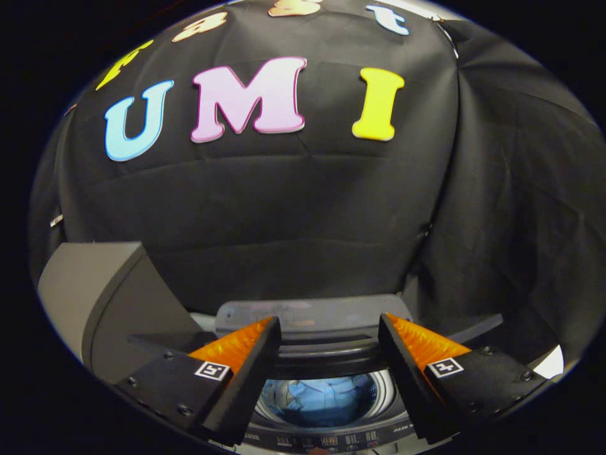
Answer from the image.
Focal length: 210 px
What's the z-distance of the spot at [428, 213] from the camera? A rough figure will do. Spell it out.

Seventy-four centimetres

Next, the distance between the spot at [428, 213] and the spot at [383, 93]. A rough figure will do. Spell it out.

Fifty-seven centimetres

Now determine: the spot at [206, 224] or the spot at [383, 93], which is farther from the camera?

The spot at [206, 224]

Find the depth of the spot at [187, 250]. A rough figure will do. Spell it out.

Seventy-one centimetres

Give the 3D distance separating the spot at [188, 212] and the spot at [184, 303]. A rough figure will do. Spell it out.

Fifty-seven centimetres

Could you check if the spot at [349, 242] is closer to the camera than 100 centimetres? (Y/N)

Y

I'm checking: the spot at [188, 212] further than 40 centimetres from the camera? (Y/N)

Y

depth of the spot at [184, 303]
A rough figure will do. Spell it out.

Eighty-six centimetres

